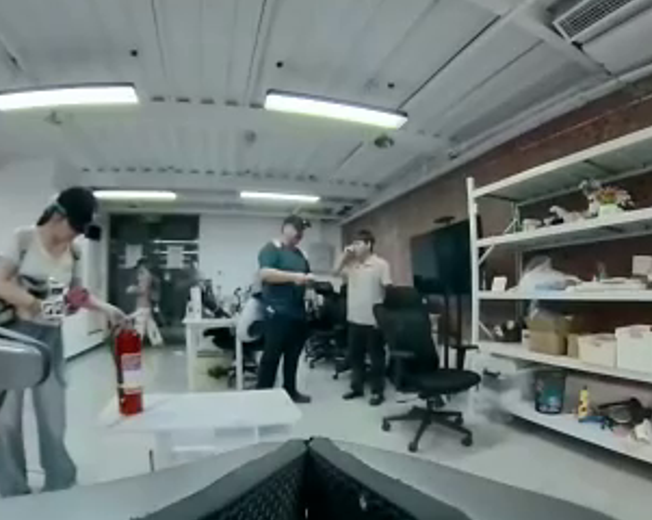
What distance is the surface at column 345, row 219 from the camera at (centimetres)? Approx. 637.0 cm.
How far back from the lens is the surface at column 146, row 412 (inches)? Approx. 54.0 in.
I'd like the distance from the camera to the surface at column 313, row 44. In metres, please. Approx. 2.263 m.
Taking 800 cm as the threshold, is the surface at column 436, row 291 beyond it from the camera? No.
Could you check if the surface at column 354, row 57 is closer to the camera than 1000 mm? No.
